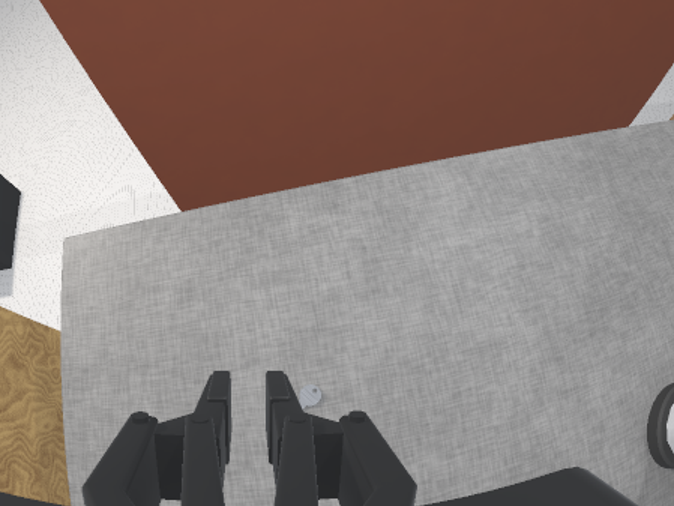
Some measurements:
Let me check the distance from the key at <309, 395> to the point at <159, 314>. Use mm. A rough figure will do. about 160 millimetres
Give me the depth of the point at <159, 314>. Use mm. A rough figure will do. about 378 millimetres
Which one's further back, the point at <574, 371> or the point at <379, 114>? the point at <379, 114>
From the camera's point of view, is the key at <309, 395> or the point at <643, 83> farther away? the point at <643, 83>
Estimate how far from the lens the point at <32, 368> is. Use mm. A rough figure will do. about 636 millimetres
